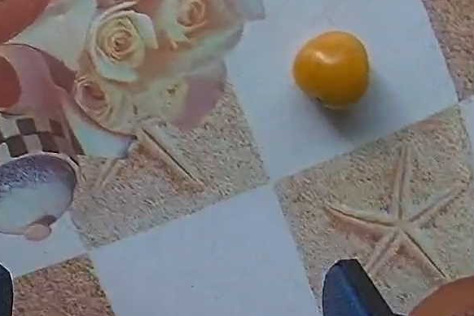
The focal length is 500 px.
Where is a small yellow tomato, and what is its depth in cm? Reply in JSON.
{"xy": [330, 65], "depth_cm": 12.9}
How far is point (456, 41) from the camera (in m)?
0.137
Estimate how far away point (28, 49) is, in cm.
16.2
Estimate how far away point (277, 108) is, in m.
0.150
